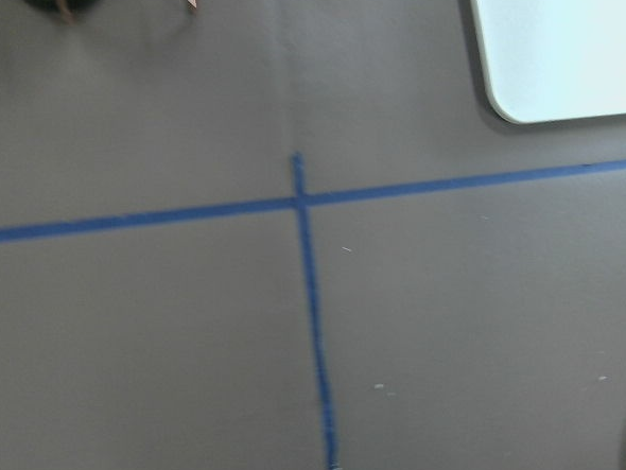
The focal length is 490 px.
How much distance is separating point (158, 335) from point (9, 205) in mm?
135

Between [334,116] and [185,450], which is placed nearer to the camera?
[185,450]

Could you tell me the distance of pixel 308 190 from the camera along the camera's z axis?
40.1cm

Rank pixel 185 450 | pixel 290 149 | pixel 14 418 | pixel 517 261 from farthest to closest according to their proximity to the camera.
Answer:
1. pixel 517 261
2. pixel 290 149
3. pixel 185 450
4. pixel 14 418

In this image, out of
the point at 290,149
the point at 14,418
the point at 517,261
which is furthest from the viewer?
the point at 517,261

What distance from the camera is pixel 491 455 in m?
0.434

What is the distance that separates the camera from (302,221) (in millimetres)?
397

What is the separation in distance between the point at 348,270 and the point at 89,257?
7.69 inches

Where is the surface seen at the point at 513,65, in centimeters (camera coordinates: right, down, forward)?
(19.1, -16.3, 47.1)

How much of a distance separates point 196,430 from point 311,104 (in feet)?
0.878

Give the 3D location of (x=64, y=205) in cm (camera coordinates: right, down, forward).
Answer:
(-17.4, -2.1, 34.5)

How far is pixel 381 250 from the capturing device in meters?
0.416

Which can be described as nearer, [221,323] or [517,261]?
[221,323]

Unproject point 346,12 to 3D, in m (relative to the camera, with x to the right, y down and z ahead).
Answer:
(0.029, -0.192, 0.424)

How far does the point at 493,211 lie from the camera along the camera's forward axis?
1.489ft

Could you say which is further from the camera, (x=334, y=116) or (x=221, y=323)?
(x=334, y=116)

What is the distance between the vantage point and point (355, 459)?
396mm

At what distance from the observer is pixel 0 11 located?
342 mm

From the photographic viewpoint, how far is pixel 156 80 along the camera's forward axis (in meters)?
0.371

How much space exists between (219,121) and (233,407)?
218mm

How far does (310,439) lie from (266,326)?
95mm

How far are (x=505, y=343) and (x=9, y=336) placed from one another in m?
0.396

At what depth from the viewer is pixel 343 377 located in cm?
39.7
